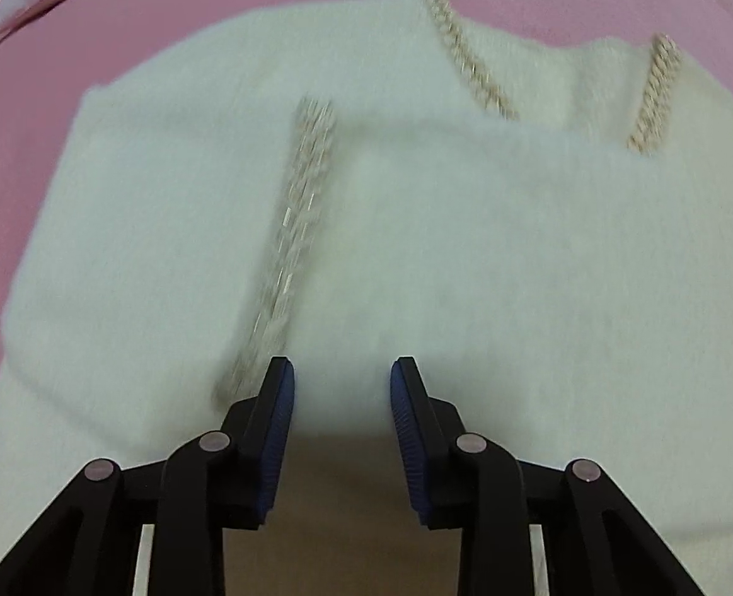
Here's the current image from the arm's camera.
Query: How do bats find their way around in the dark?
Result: Most bats use echolocation, making high-pitched calls and listening for the echoes.
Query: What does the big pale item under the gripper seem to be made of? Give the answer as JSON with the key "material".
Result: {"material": "soft knitted fabric"}
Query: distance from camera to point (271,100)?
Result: Estimated at 16.4cm.
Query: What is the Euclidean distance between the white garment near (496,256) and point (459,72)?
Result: Roughly 9.8cm in a straight line.
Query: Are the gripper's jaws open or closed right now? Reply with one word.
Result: Open
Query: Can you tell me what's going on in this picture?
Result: A black two-fingered gripper is held over a pale, soft-looking garment with braided trim, which lies on a pink surface.
